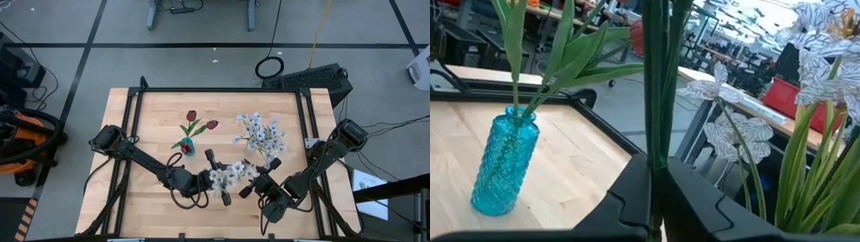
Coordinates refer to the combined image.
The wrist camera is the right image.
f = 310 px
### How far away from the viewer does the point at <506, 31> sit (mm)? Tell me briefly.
In this image, the depth of the point at <506, 31> is roughly 278 millimeters.

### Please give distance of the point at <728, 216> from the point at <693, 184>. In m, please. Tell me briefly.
distance from the point at <728, 216> to the point at <693, 184> is roughly 0.017 meters

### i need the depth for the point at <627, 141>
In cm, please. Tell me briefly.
The estimated depth of the point at <627, 141> from the camera is 69.6 centimeters.

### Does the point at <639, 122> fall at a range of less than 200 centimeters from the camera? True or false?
false

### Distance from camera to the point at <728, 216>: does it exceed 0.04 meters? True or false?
true

